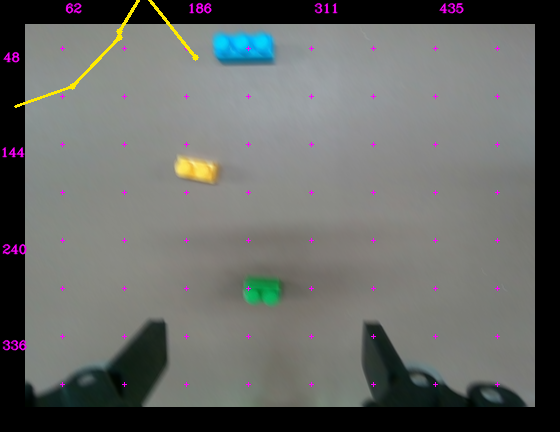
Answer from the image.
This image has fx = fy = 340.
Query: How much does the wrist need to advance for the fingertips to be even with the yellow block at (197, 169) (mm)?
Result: approx. 401 millimetres
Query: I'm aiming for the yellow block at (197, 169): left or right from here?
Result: left
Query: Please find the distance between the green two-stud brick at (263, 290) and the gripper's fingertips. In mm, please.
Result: approx. 440 millimetres
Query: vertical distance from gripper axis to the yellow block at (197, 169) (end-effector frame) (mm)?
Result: 85 millimetres up
